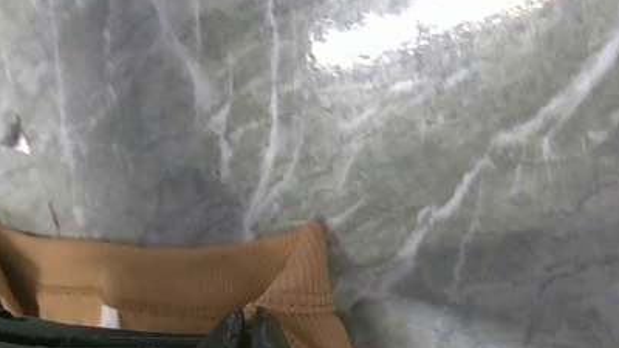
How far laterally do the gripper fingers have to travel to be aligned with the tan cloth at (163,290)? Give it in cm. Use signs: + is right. -3.0
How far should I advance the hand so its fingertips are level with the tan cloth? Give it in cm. 3.7
